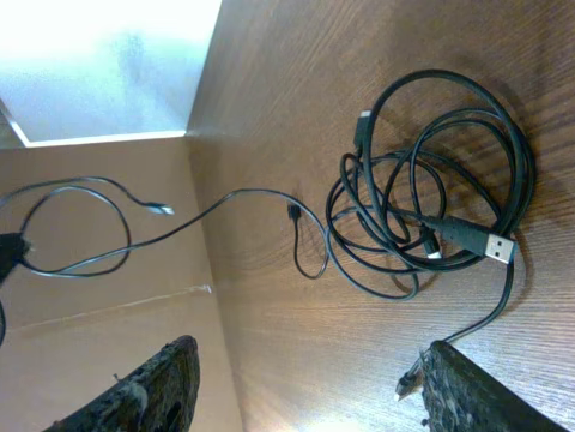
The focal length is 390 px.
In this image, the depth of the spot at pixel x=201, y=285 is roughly 1004 mm.
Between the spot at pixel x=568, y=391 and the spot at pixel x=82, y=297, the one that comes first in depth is the spot at pixel x=568, y=391.
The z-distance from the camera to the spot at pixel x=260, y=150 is 552 mm.
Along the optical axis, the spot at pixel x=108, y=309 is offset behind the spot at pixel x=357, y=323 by 549 mm.
